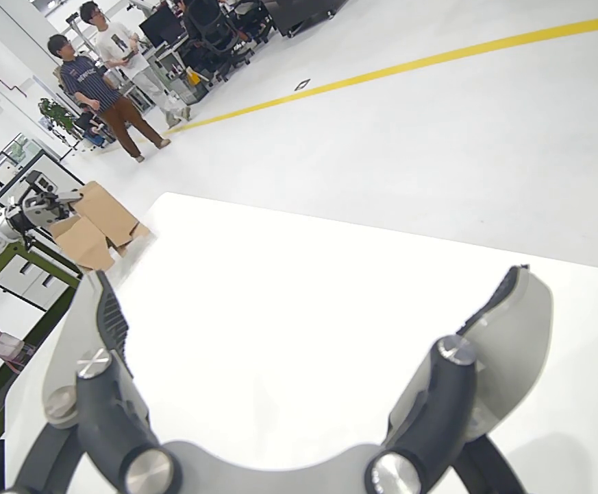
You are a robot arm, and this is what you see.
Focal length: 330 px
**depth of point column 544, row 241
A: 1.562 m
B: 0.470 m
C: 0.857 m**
C

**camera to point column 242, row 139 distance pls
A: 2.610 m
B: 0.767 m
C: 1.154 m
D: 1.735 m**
A

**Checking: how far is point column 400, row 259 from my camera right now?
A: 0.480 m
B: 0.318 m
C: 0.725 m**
B

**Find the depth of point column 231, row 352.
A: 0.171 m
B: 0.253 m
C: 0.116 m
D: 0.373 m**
D

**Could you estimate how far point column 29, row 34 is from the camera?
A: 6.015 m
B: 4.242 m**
B

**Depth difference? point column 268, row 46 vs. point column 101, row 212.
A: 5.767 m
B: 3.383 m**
B

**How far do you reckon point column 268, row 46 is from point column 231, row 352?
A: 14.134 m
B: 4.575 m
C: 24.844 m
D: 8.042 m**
B

